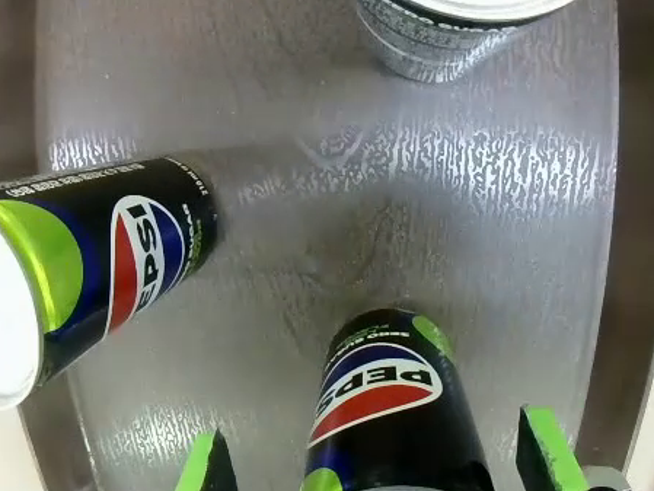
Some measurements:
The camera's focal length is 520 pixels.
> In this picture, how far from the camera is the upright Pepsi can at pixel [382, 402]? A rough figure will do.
~133 mm
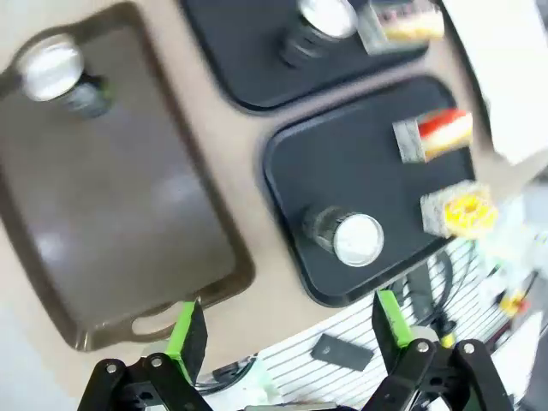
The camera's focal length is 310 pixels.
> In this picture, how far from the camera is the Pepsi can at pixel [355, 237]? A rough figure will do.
~294 mm
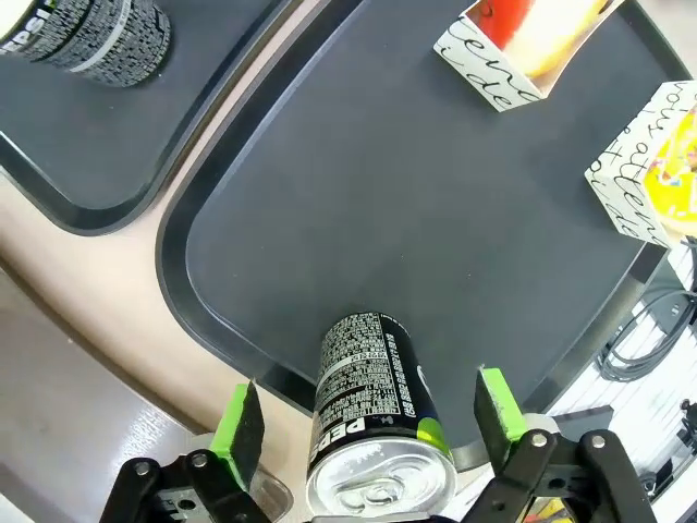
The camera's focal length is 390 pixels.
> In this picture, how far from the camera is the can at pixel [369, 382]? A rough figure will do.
~147 mm
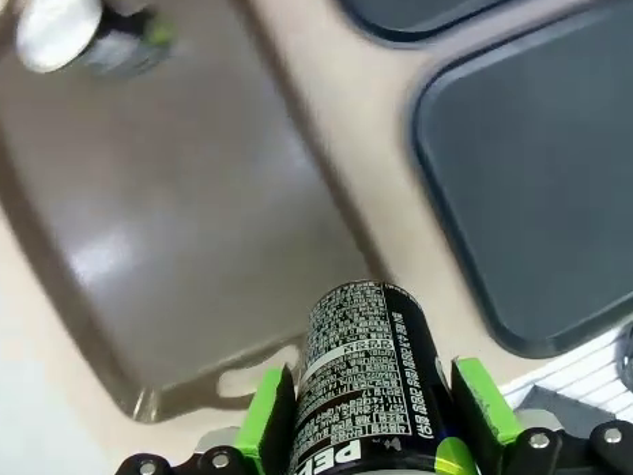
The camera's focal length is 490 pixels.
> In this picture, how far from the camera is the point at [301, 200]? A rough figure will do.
~377 mm
